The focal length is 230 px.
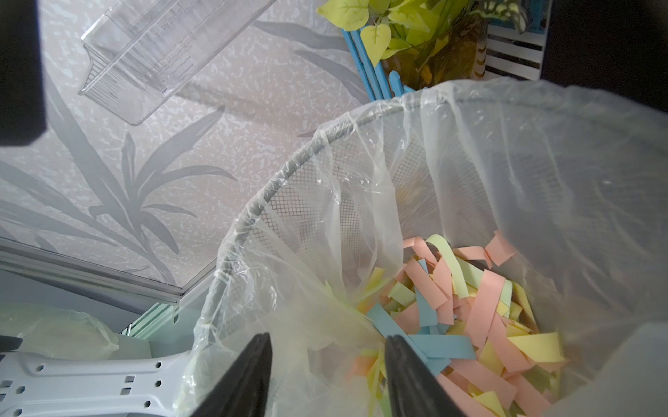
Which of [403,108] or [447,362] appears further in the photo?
[447,362]

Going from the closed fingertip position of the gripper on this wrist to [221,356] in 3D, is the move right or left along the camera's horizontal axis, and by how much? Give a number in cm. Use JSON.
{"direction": "left", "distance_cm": 6.1}

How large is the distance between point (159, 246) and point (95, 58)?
0.349 meters

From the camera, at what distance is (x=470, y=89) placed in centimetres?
12.6

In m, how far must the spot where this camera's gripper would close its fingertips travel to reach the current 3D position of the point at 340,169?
0.121

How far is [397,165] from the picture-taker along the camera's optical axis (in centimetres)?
17.8

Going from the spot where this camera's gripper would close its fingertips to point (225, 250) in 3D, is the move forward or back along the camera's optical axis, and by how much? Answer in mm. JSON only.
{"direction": "forward", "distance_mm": 73}

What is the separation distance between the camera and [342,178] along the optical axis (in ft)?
0.619

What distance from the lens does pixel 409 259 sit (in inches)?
11.42

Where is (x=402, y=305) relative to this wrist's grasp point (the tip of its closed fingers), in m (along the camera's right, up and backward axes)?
(0.087, -0.053, -0.177)

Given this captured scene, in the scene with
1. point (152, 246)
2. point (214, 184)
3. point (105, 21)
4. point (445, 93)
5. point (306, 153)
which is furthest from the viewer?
point (152, 246)

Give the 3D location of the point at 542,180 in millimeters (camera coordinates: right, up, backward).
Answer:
(114, 14, -123)

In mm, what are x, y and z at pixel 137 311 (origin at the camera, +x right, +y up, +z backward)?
(-479, -241, -595)

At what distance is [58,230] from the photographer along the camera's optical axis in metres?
0.428

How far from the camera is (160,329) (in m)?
0.597

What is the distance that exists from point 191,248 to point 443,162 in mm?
578

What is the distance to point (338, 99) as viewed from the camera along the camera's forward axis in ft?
1.555

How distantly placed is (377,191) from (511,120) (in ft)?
0.328

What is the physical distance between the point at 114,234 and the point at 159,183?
0.146 m

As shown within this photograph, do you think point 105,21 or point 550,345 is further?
point 105,21

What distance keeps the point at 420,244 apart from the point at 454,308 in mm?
72

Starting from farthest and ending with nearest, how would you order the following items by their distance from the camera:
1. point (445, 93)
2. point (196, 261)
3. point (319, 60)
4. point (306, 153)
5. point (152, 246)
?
point (196, 261), point (152, 246), point (319, 60), point (306, 153), point (445, 93)

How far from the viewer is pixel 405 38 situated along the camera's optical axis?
0.985 ft

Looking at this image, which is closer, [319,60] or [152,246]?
[319,60]

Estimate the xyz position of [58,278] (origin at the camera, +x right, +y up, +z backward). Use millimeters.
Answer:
(-513, -122, -448)

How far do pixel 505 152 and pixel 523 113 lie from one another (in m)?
0.020

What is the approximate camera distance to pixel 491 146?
0.129m
